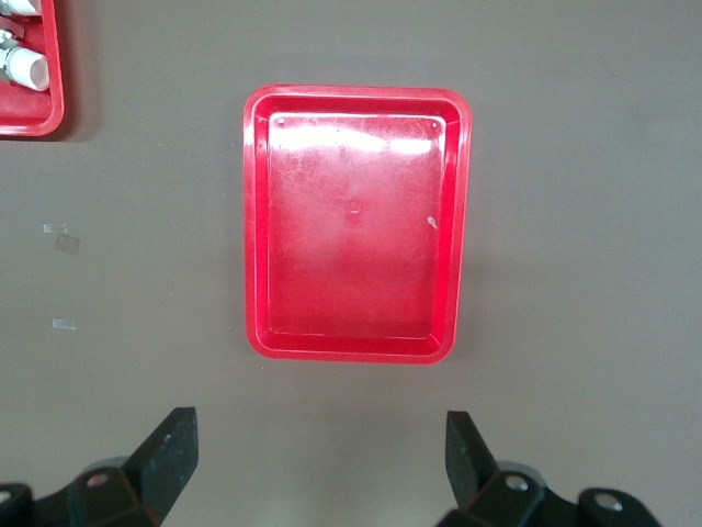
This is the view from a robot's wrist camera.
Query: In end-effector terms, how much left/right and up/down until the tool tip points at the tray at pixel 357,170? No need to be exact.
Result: right 18 millimetres, up 134 millimetres
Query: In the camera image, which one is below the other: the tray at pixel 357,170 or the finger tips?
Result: the finger tips
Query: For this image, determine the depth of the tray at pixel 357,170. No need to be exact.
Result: approximately 528 millimetres
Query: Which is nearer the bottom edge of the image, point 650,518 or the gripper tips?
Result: point 650,518
